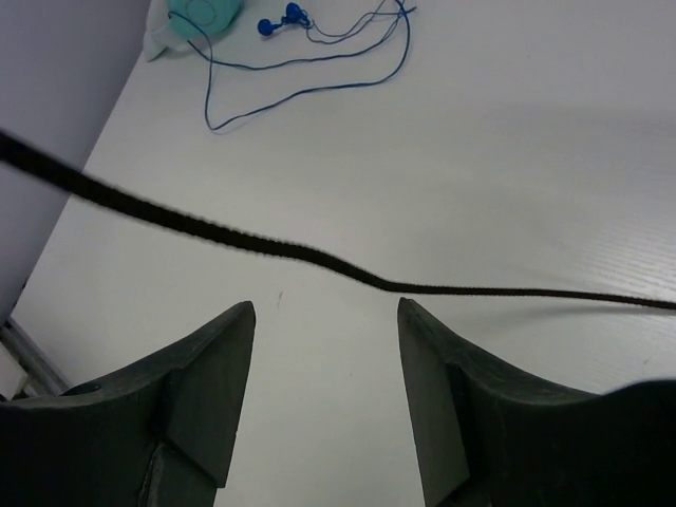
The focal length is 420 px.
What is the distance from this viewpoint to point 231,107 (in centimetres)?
46.0

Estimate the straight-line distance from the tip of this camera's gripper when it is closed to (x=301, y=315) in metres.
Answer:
0.189

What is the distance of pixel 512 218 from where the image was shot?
0.895 feet

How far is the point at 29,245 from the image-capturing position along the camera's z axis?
612 mm

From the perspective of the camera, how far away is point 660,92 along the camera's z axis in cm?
25.0

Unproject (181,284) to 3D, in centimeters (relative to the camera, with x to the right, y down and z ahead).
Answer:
(-15.9, 2.8, 41.7)

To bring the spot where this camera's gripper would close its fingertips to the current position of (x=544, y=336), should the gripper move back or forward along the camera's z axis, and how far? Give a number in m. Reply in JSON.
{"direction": "forward", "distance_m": 0.095}

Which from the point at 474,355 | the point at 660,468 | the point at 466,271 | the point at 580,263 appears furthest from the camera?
the point at 466,271

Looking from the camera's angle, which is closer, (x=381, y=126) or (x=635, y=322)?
(x=635, y=322)

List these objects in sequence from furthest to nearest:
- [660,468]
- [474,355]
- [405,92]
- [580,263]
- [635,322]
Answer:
1. [405,92]
2. [580,263]
3. [635,322]
4. [474,355]
5. [660,468]

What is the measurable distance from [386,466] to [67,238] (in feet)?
1.710

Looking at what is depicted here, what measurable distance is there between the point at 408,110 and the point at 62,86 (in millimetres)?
544

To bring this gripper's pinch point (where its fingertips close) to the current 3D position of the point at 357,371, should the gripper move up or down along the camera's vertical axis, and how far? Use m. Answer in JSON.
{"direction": "down", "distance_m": 0.062}

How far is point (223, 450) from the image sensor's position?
0.111 metres

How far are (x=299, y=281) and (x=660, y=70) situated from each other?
28.2 cm

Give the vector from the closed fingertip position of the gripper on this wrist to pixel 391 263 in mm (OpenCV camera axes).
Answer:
(43, -14, 159)

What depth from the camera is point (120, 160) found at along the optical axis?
0.547m

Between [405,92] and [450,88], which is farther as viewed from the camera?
[405,92]

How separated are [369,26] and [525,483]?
41.4 centimetres

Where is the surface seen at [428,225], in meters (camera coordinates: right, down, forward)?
(0.064, -0.022, 0.302)

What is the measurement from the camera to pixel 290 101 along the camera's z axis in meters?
0.413

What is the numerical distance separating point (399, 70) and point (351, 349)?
0.237 meters

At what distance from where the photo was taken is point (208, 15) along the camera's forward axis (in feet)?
1.564

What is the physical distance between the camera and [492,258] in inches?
10.71

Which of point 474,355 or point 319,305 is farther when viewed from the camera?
point 319,305

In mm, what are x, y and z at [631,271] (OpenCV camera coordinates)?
(163, 9, 231)

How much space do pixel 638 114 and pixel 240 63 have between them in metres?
0.394
